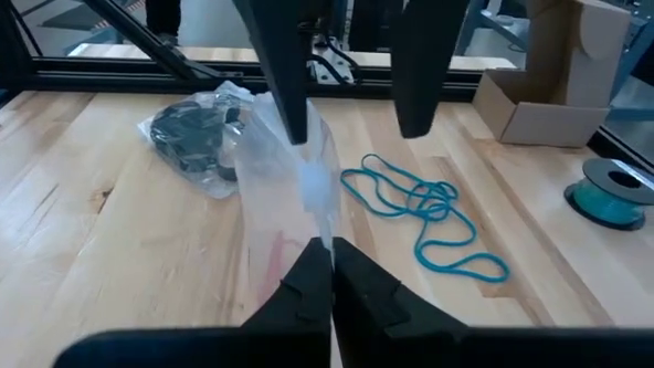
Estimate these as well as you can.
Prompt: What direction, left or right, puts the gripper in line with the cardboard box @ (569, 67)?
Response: right

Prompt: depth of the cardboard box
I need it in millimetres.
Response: about 370 mm

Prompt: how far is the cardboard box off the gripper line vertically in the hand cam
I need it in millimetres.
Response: up: 52 mm

